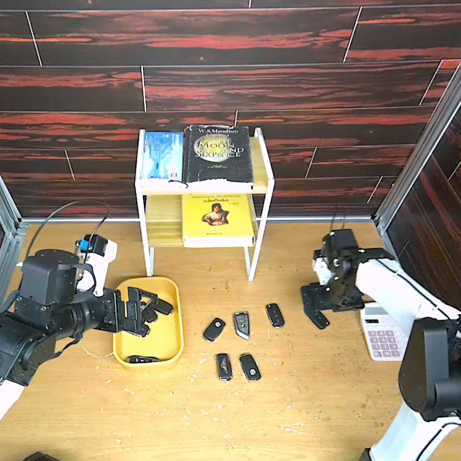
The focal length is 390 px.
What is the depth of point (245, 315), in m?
1.007
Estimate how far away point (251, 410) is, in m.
0.868
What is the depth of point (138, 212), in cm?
87.4
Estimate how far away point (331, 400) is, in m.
0.884
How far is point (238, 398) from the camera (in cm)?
88.5
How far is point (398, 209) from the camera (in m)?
1.194
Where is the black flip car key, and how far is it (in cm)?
(213, 330), 98.1 cm
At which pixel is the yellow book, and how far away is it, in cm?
(210, 219), 96.8 cm
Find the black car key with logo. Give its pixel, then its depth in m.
(250, 367), 0.914 m
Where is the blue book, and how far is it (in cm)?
(166, 164), 86.4 cm
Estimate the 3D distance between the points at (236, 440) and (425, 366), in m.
0.461
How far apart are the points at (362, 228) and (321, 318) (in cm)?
40.7
